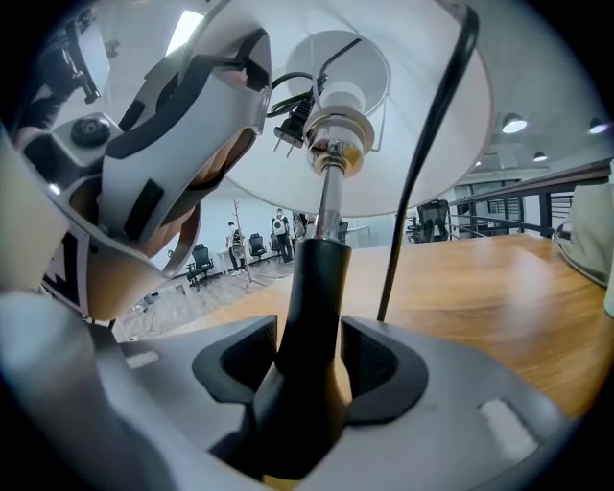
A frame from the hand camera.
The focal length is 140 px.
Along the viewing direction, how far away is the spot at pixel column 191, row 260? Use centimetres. The spot at pixel column 191, row 260 appears at a camera distance of 347 cm.
